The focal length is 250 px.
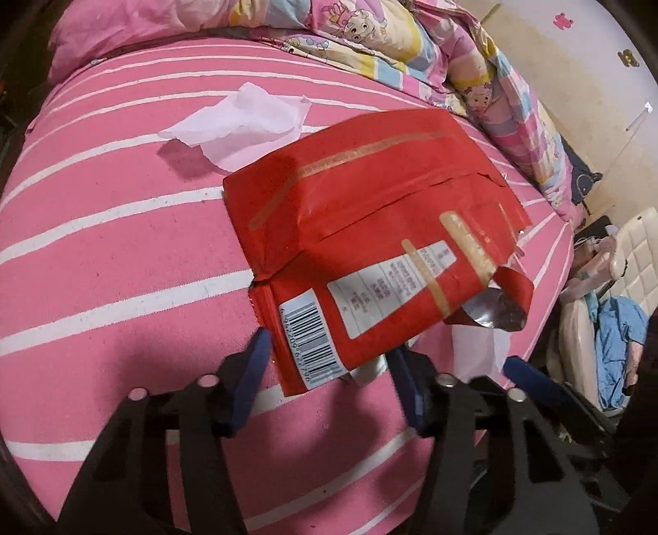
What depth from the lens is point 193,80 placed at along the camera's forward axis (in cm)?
19.3

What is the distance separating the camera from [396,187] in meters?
0.106

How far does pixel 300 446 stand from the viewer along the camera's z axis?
0.350 ft

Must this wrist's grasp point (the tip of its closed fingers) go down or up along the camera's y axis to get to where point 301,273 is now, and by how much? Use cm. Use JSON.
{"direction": "up", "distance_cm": 3.3}

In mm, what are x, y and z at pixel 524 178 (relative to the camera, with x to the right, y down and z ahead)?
(646, -294, 601)

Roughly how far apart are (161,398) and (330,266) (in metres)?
0.085

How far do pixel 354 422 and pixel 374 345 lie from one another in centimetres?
6.2

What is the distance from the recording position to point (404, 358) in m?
0.091

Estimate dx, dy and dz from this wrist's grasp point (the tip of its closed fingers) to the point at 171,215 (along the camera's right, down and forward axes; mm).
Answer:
(-95, -68, 2)

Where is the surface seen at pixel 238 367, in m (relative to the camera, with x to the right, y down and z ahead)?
(-0.032, 0.036, 0.084)

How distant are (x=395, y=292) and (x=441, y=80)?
2.131 feet

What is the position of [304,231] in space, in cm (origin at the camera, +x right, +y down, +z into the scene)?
(-1.0, -1.6, 11.0)

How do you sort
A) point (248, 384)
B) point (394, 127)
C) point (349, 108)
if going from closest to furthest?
point (248, 384) → point (394, 127) → point (349, 108)

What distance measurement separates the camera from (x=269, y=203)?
0.126m

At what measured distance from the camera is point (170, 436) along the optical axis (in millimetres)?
83

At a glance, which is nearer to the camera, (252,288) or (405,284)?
(405,284)

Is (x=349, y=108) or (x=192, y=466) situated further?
(x=349, y=108)

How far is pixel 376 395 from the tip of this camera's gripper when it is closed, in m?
0.051

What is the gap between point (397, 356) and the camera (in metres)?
0.095

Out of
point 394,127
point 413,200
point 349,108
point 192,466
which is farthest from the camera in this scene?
point 349,108

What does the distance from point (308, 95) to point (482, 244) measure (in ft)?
0.902

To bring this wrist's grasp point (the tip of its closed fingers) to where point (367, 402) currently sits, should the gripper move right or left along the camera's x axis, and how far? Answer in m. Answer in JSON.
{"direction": "right", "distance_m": 0.024}

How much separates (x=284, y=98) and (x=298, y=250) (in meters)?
0.219

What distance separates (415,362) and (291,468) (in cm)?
8.5

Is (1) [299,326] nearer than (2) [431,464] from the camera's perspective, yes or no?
No

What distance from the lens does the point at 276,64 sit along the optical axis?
0.273 meters

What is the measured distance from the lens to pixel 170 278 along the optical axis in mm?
118
